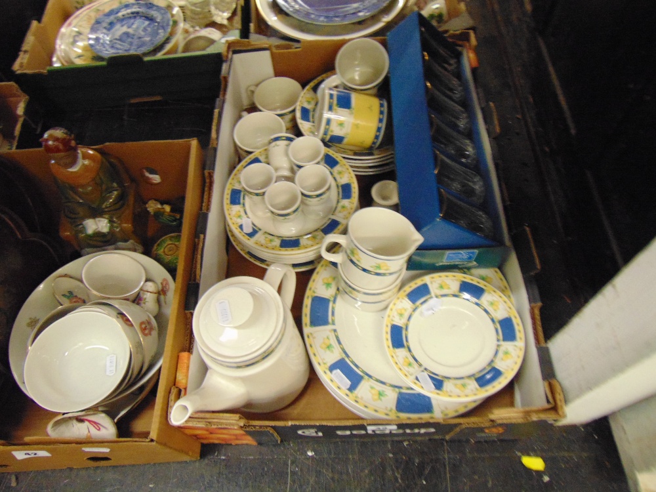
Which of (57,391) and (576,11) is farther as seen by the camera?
(576,11)

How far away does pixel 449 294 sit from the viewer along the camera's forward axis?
2.50 feet

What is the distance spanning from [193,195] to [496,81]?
39.5 inches

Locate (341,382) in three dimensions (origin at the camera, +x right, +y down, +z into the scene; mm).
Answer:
(23, 231, 700)

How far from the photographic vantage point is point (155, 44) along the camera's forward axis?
3.34 ft

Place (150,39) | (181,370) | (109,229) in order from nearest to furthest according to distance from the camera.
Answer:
(181,370), (109,229), (150,39)

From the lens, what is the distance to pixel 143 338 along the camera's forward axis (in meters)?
0.70

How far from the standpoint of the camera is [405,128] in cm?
79

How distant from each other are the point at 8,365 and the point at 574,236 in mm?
1241

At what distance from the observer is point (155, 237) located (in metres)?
0.95

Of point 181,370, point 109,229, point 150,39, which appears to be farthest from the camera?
point 150,39

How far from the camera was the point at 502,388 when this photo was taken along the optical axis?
69 cm

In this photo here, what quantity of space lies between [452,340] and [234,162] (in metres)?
0.62

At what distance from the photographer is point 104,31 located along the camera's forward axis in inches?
41.1

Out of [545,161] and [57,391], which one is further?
[545,161]

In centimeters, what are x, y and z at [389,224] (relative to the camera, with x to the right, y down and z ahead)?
(10, -4, 70)

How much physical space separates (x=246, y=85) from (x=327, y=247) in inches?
19.8

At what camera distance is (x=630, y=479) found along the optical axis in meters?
0.73

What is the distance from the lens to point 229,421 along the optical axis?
0.60 meters

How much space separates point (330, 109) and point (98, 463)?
794 millimetres

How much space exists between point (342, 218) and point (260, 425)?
0.40m

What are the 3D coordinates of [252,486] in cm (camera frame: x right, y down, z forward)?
(-14, 44, 75)

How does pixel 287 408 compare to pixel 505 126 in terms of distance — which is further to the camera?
pixel 505 126
